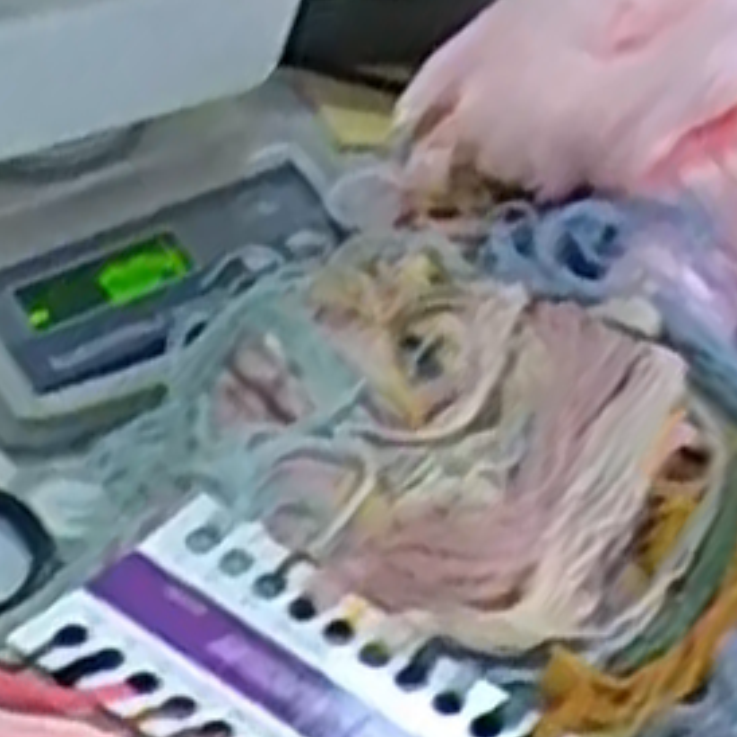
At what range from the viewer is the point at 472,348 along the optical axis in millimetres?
658

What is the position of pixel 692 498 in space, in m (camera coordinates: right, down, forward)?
(0.108, 0.044, 0.606)

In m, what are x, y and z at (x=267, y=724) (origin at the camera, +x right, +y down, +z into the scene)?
(-0.028, 0.099, 0.513)

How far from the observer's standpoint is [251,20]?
801mm

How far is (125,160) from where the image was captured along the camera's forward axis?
749mm

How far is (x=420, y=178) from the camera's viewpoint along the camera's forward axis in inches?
32.33

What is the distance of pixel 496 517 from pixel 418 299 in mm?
160

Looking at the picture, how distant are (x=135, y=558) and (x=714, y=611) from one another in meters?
0.18

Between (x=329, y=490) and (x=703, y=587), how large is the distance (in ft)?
0.40

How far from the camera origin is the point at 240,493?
1.910 feet

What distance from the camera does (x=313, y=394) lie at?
65.1 cm

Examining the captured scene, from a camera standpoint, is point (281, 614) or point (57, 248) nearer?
point (281, 614)

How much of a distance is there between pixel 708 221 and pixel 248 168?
196 mm

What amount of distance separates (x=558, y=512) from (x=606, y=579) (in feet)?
0.09

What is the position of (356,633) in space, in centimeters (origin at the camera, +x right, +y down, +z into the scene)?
(-0.3, 7.9, 54.4)

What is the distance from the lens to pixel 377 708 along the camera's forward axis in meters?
0.53

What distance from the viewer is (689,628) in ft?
1.84

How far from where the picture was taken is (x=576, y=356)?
65.7 centimetres

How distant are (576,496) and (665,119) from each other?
0.21m
